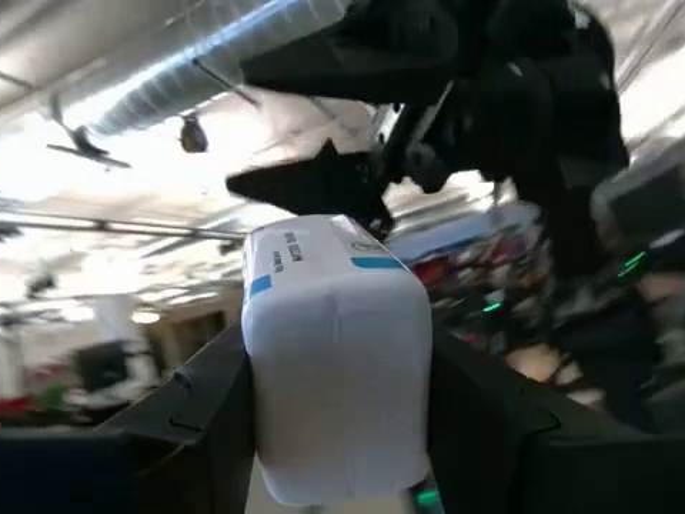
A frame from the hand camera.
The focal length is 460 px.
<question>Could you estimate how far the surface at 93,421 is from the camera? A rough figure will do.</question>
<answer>It's about 11 feet away.</answer>
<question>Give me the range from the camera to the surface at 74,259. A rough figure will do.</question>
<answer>14 feet, roughly.</answer>
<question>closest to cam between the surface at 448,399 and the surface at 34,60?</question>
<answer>The surface at 448,399 is in front.</answer>
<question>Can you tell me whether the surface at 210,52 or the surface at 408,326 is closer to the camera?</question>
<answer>I'd say the surface at 408,326.</answer>
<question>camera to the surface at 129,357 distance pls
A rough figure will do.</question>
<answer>12 feet or so.</answer>
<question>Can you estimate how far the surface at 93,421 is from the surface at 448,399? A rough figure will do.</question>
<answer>13 feet or so.</answer>
